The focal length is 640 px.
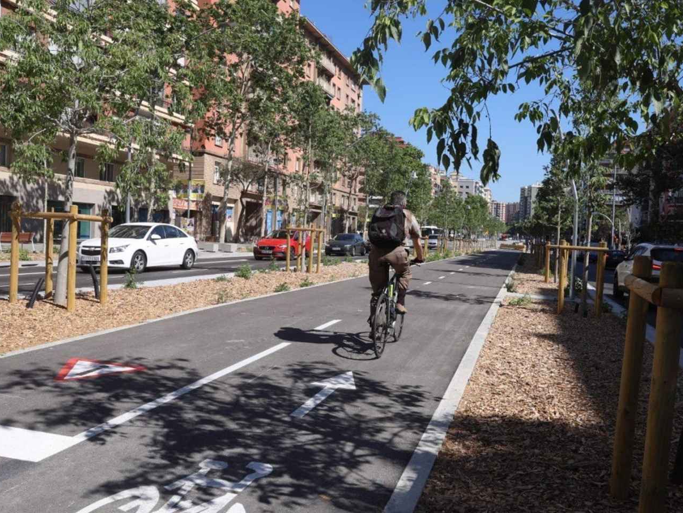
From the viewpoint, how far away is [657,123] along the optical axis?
4.40 metres

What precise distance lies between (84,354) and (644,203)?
38.0 meters

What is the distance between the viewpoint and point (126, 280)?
15.3 m

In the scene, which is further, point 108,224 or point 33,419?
point 108,224

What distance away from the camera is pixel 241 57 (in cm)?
3862

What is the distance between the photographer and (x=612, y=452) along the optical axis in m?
3.90

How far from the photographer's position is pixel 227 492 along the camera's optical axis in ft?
12.1

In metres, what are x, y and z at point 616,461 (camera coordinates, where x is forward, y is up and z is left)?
(3.56, -1.16, -1.56)

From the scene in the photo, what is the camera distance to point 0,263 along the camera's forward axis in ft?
72.1

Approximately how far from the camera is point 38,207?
3456cm

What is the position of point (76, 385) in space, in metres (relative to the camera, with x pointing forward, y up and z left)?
(5.79, -1.13, 2.32)

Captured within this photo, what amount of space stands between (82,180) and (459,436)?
35.5 m

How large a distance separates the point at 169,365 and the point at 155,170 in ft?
21.4

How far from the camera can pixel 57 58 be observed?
9622mm

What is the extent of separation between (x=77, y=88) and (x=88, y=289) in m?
4.67

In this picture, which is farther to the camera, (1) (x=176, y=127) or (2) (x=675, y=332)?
(1) (x=176, y=127)

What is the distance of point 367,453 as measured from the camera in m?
4.40

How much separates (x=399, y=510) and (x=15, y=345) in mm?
5542

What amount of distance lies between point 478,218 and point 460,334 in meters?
68.1

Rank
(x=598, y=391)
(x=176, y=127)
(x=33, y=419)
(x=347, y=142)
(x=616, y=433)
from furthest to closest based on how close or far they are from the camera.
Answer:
1. (x=347, y=142)
2. (x=176, y=127)
3. (x=598, y=391)
4. (x=33, y=419)
5. (x=616, y=433)

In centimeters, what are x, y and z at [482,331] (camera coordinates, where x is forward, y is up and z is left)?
(981, -115, -218)

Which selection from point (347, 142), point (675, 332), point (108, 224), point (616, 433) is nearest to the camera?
point (675, 332)
